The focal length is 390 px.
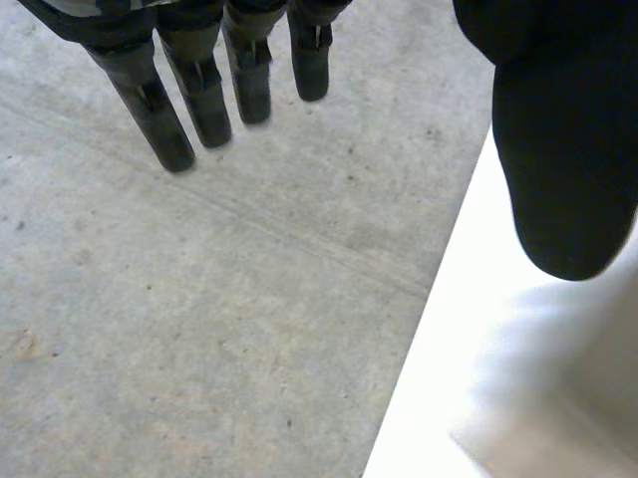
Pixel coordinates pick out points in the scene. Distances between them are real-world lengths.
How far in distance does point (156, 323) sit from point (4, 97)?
0.355 m

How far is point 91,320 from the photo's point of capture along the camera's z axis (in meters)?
0.450

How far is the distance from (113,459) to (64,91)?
1.499ft

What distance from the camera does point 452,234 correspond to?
51.6 cm

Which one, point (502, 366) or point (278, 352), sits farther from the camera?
point (278, 352)

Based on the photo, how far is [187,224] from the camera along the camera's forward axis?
486mm

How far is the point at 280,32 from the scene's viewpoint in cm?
56.1

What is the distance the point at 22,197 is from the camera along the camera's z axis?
0.472 meters

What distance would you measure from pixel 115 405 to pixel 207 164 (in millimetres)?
304

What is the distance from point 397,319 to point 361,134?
25.2cm

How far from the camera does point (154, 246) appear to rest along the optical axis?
476mm

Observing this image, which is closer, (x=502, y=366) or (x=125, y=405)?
(x=502, y=366)

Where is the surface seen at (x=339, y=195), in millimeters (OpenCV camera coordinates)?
(26, -61, 516)

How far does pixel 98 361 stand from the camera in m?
0.441

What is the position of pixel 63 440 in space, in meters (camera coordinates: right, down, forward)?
(-0.278, 0.215, 0.420)

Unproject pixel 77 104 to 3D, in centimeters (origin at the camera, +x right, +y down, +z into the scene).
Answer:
(-31.7, -18.1, 50.6)

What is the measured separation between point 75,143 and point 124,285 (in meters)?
0.196

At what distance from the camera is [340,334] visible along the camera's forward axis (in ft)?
1.564

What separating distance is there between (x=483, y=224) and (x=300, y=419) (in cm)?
30.1

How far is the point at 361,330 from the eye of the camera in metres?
0.480

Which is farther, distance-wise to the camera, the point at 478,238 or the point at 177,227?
the point at 177,227

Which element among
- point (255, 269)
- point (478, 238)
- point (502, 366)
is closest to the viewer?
point (502, 366)

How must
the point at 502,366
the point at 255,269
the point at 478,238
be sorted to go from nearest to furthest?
the point at 502,366, the point at 478,238, the point at 255,269
